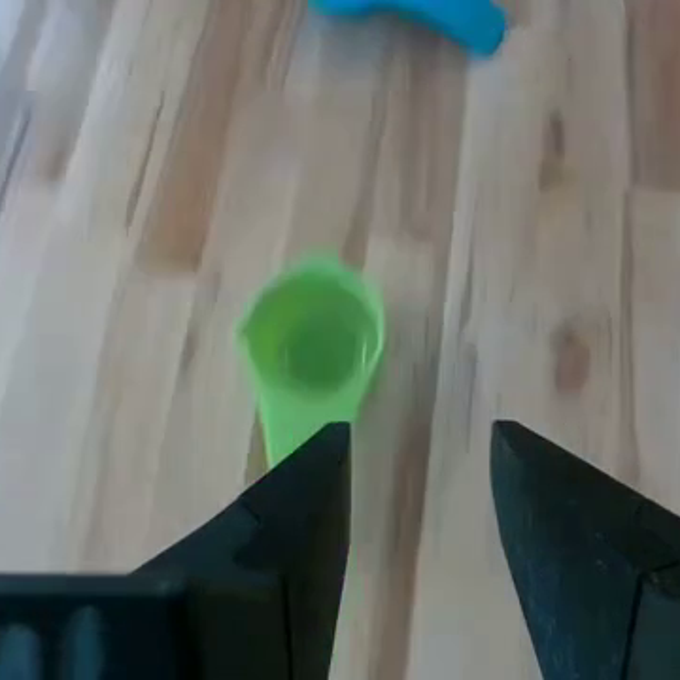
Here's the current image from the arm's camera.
Could you estimate how far the green cup at <314, 340> is from the fingertips of the gripper?
(A) 208 mm (B) 450 mm (C) 978 mm (D) 96 mm
(A)
